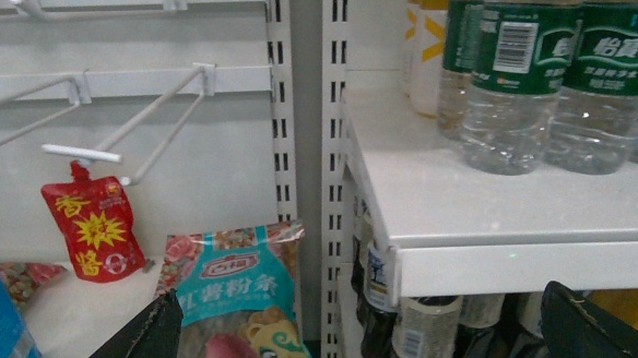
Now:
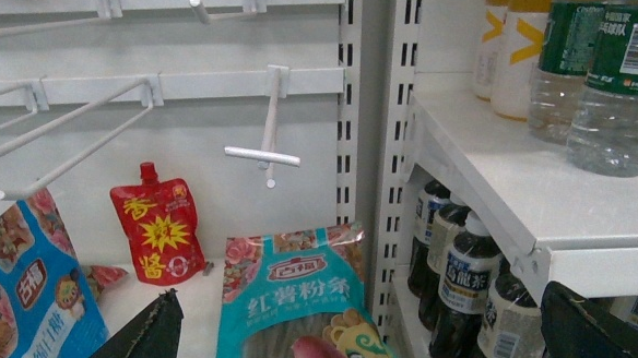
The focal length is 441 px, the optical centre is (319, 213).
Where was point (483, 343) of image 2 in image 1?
[395, 341]
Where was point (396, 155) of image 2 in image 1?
[332, 153]
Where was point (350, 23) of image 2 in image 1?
[278, 21]
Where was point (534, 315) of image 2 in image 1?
[435, 314]
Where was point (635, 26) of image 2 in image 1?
[503, 24]
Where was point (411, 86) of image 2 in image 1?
[343, 84]
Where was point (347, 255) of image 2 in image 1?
[282, 253]
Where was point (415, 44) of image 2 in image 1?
[344, 41]
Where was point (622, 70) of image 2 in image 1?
[495, 68]
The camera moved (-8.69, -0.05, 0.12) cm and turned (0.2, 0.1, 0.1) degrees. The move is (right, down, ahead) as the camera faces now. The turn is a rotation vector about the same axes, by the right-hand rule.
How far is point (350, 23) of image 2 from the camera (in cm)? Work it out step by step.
Match in image 1: (278, 21)
Lens distortion: small
Corrected for the turn = (278, 21) rotated by (-0.2, -0.1, -0.1) degrees = (277, 23)
Disparity in x = 277 − 350 = -73 px
Pixels from centre = 277 − 319 = -42 px
Depth = (focal length × move right − pixels from centre × move ahead) ÷ disparity = (441 × (-8.69) − (-42) × 0.12) ÷ (-73) = (-3832.29 − (-5.04)) ÷ (-73) = -3827.25 ÷ (-73) = 52.4 cm
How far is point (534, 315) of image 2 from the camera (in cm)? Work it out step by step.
Match in image 1: (435, 314)
Lens distortion: small
Corrected for the turn = (435, 314) rotated by (-0.2, -0.1, -0.1) degrees = (434, 315)
Disparity in x = 434 − 534 = -100 px
Pixels from centre = 434 − 319 = 115 px
Depth = (focal length × move right − pixels from centre × move ahead) ÷ disparity = (441 × (-8.69) − 115 × 0.12) ÷ (-100) = (-3832.29 − 13.8) ÷ (-100) = -3846.09 ÷ (-100) = 38.5 cm
